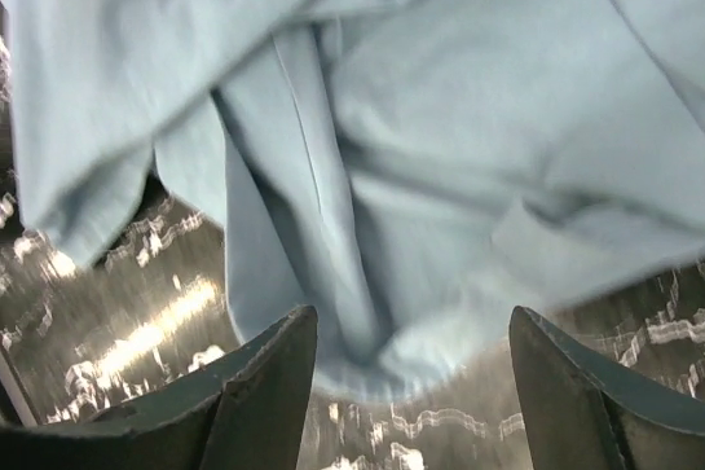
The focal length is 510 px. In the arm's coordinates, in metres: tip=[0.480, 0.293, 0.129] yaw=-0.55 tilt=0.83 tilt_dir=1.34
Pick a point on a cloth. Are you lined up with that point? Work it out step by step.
Cloth: at (433, 134)
Where the gripper would land if lowered straight down: (466, 283)
Error right in the image ≈ -0.027 m
Error up in the image ≈ 0.069 m
Image right, in the arm's axes = (cos(yaw), sin(yaw)) = (cos(-0.55), sin(-0.55)) = (0.853, -0.523)
Image up, in the arm's axes = (-sin(yaw), cos(yaw)) = (0.523, 0.853)
Move = error right × image right + error up × image up = -0.027 × (0.853, -0.523) + 0.069 × (0.523, 0.853) = (0.013, 0.073) m
New position = tip + move = (0.480, 0.293) + (0.013, 0.073) = (0.493, 0.366) m
Distance to move = √(0.013² + 0.073²) = 0.074 m
Lined up (within 0.02 m)? 0.074 ≥ 0.02, so no
